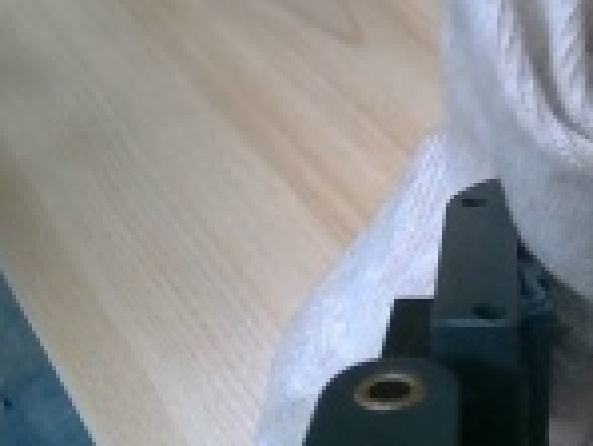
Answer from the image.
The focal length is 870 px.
How far off is the spot at [77, 364] from whoever took this picture?
26.2 centimetres
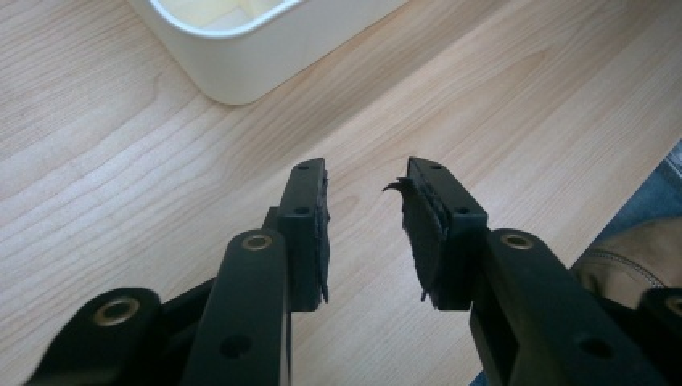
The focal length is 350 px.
How far off is the spot at [388, 145] from whoever took this picture?
22.6 centimetres
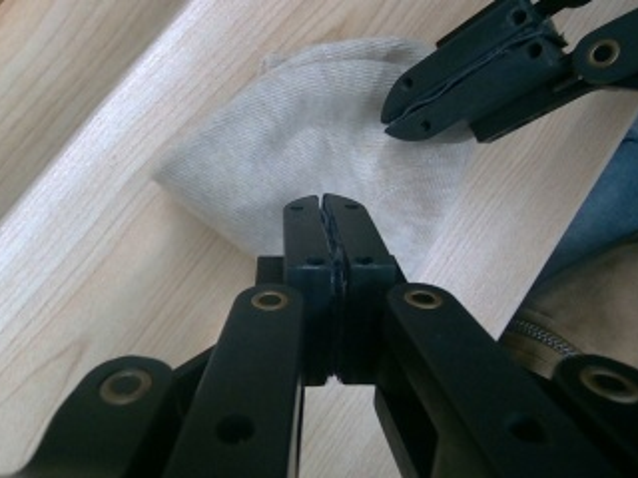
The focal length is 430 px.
How far off is the spot at [471, 24] from whoever took this picture?
9.8 centimetres
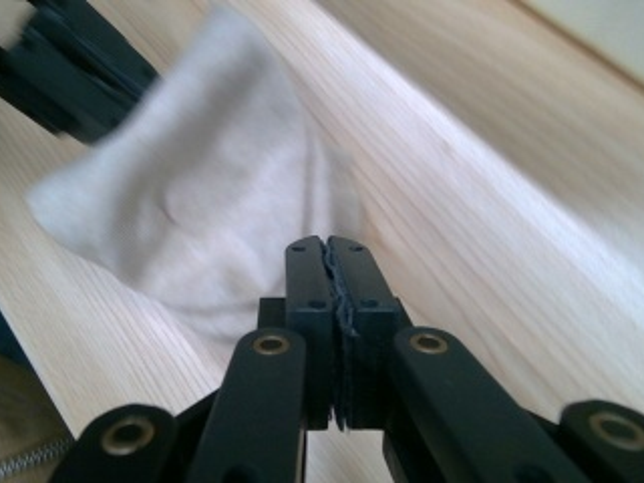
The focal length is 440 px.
How far off is the spot at [278, 109] from whoever took this picture?
14.0 centimetres
